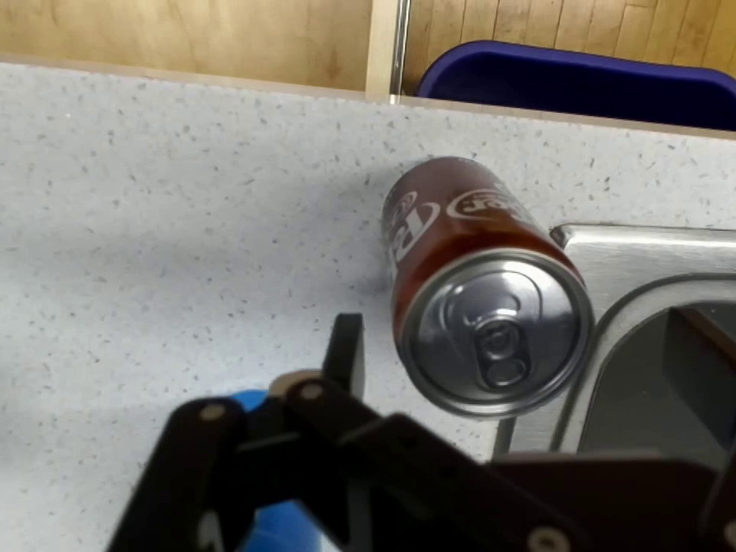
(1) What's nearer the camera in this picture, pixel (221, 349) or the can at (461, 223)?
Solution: The can at (461, 223) sits closer.
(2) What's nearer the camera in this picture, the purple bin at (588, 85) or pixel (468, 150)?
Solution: Pixel (468, 150) sits closer.
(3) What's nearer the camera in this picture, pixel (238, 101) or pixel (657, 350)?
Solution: Pixel (238, 101) sits closer.
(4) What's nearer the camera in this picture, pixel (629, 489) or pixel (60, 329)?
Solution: Pixel (629, 489) sits closer.
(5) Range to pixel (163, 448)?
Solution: I'd estimate 4.0 inches.
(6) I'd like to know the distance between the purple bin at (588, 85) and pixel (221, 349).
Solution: Looks like 20.9 inches.
